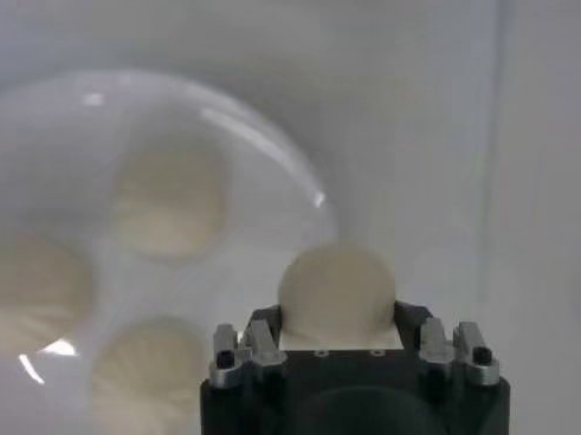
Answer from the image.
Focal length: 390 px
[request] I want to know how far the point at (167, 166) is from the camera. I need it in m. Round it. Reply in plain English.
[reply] The point at (167, 166) sits 0.31 m from the camera.
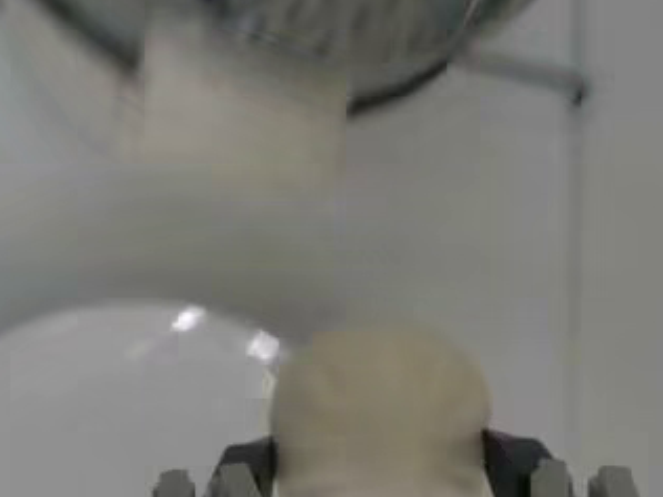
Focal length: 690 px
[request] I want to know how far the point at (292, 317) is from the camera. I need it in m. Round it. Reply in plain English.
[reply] The point at (292, 317) sits 0.48 m from the camera.
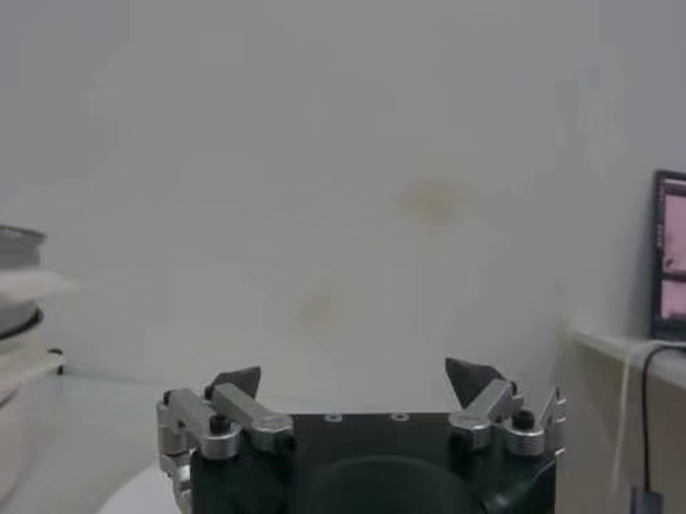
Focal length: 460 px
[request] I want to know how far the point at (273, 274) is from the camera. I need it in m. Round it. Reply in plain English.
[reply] The point at (273, 274) sits 0.68 m from the camera.
